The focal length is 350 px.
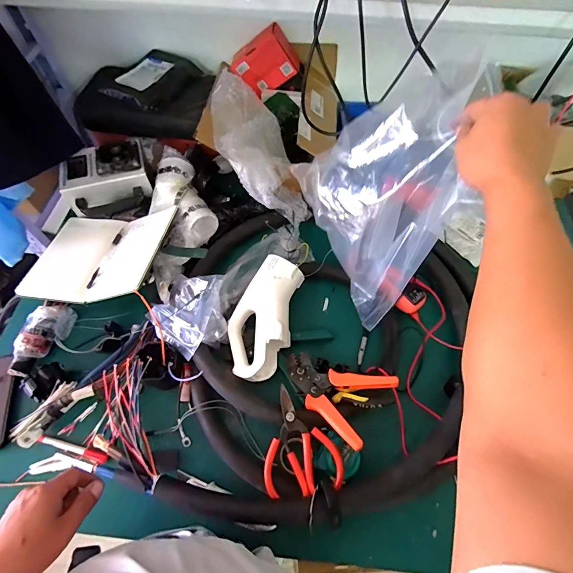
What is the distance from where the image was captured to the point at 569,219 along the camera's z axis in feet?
2.800

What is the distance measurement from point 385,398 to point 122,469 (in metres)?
0.411

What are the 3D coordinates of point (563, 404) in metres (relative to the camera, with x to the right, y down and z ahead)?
(0.148, 0.063, 0.184)

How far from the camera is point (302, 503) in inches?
18.98

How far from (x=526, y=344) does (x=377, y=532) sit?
43.5cm

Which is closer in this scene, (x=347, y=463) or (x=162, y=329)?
(x=347, y=463)

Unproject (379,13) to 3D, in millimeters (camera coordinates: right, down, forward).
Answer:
(136, -396, 502)

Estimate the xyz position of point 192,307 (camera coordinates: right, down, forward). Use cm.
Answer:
(-16.8, 3.7, 61.5)

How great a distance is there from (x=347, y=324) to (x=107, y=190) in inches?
22.86

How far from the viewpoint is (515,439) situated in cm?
19.4

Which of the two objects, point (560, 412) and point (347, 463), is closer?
point (560, 412)

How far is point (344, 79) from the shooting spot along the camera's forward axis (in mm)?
868

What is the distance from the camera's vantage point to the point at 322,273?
29.24 inches

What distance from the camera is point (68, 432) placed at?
21.76 inches

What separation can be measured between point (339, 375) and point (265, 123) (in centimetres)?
53.6

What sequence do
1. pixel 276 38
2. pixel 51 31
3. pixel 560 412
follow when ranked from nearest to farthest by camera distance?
pixel 560 412 < pixel 276 38 < pixel 51 31

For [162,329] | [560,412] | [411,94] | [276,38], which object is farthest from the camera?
[276,38]

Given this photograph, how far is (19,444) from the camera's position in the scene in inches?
21.72

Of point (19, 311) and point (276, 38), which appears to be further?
point (276, 38)

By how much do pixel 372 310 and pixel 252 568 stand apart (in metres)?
0.405

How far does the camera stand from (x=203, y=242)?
71.2 centimetres

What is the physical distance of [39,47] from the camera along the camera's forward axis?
33.03 inches

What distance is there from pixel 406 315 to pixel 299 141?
1.364 ft
